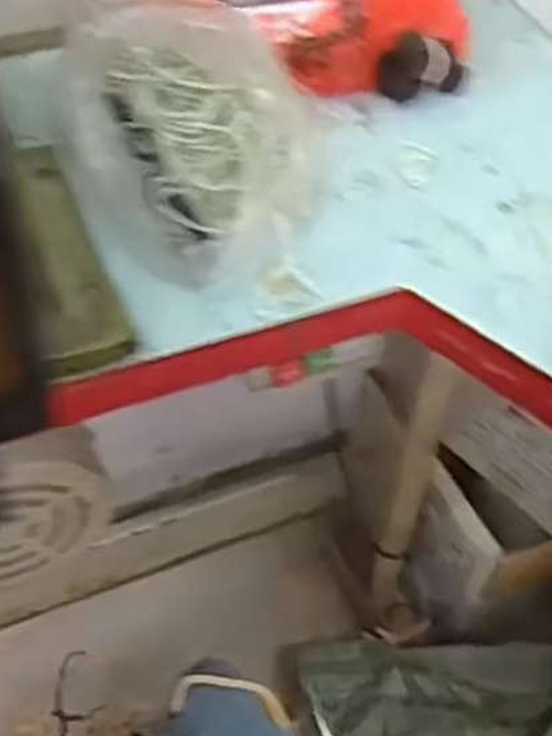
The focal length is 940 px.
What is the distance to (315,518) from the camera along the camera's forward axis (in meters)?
1.232

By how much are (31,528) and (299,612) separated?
651 mm

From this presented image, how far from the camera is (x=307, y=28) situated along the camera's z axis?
2.209ft

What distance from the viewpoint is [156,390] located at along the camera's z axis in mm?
520

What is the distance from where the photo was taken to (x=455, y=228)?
0.593m

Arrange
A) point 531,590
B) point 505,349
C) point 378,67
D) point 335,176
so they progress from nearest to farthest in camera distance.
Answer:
point 505,349, point 335,176, point 378,67, point 531,590

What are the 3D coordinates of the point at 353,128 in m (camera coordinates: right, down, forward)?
(0.053, -0.162, 0.641)

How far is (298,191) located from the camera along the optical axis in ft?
1.894

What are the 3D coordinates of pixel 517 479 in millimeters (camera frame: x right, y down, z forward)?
(270, 125, 1040)

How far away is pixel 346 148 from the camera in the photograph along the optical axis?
2.060 ft

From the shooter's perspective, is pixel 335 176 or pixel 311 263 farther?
pixel 335 176

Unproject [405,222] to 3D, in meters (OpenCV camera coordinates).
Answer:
(0.082, -0.092, 0.594)

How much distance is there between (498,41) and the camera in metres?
0.716

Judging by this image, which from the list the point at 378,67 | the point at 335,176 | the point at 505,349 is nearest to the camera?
the point at 505,349

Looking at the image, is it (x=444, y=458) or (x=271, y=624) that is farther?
(x=271, y=624)

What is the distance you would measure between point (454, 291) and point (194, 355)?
158 millimetres

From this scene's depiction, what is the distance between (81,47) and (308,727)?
80.0cm

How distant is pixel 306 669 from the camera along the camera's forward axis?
1101mm

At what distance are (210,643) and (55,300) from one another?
2.551 ft

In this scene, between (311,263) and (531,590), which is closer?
(311,263)

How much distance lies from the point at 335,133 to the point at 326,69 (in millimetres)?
58

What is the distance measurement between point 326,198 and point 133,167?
122 mm

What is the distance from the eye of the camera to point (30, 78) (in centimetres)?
66.9
